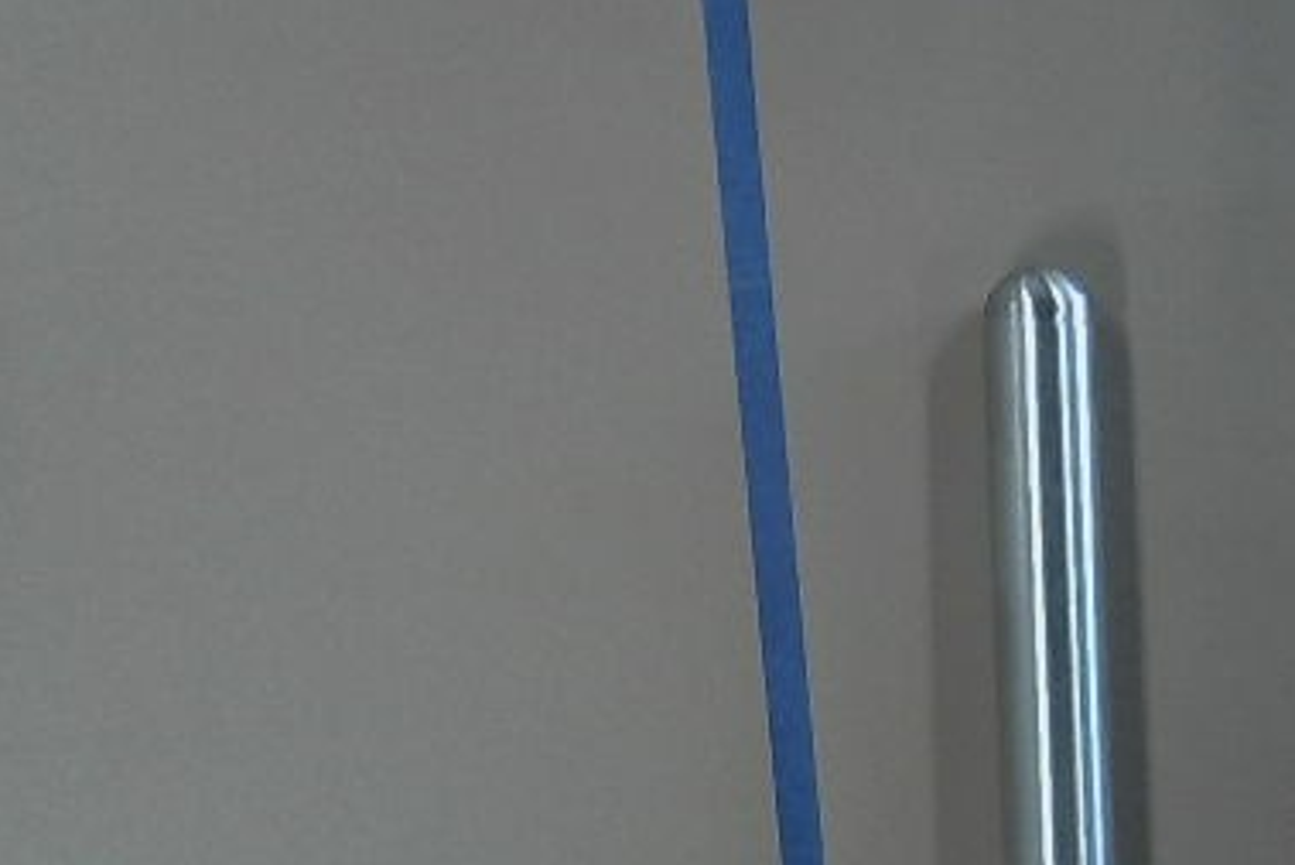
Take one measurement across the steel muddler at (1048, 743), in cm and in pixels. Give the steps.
Actual span ≈ 2.5 cm
Edge pixels: (1002, 744), (1111, 742)
Apparent span = sqrt((1111 - 1002)^2 + (744 - 742)^2) = 109 px
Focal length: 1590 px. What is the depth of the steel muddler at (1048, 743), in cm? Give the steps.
Depth = focal length * actual span / apparent span = 1590 * 2.5 / 109 = 36.5 cm
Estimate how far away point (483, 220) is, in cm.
35.3
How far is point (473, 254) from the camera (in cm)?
35.4
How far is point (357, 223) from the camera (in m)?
0.352
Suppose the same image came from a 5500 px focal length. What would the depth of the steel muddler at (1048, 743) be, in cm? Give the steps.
Depth = focal length * actual span / apparent span = 5500 * 2.5 / 109 = 126.1 cm
